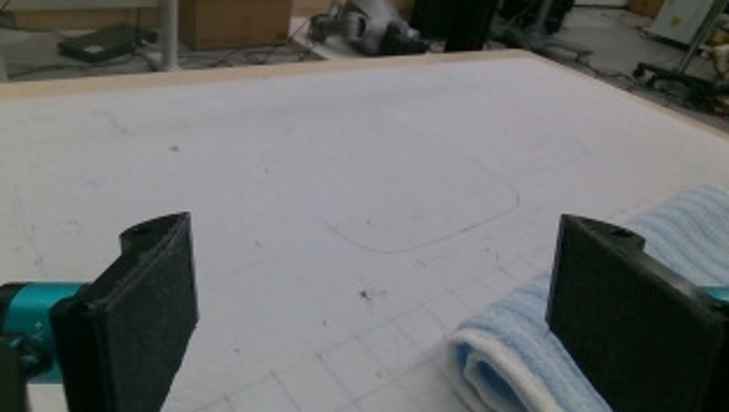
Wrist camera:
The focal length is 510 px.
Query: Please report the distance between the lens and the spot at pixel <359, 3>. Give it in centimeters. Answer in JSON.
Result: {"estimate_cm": 252.1}
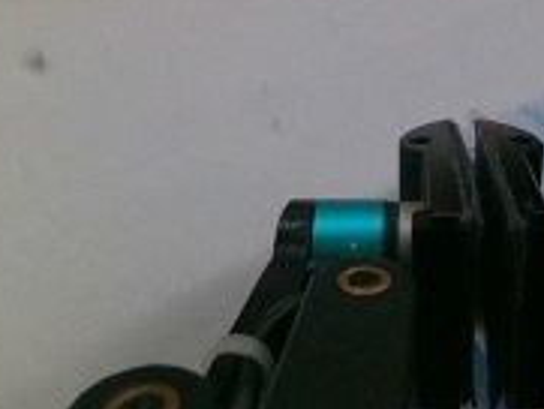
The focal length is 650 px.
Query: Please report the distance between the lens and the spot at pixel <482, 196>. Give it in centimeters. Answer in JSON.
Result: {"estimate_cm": 8.9}
